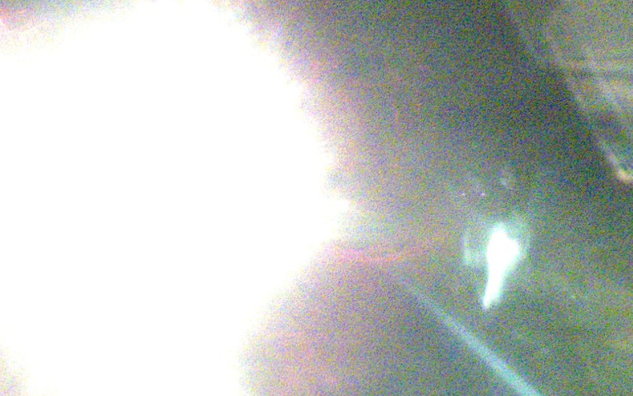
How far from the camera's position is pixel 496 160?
186 ft

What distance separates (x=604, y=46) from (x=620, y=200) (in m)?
8.92

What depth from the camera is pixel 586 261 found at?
93.2ft

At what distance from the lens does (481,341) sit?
2128 cm

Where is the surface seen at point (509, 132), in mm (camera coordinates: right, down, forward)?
(5257, -1773, 62548)

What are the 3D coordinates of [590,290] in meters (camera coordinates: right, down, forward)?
(3.08, 1.03, 25.84)

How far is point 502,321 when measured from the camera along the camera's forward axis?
22.8m

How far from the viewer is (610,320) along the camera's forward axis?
23575mm

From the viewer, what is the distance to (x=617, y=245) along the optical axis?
2897cm

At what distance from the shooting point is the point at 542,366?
1842 cm

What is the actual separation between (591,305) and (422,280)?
7.72 metres

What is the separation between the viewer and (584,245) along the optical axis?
1194 inches

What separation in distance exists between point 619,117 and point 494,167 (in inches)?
847

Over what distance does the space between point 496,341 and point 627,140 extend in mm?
11994

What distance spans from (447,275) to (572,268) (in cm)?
417

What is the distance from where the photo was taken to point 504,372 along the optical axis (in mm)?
17796

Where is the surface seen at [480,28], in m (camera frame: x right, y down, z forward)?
(4.31, -4.42, 60.56)

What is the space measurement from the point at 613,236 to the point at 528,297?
370 centimetres
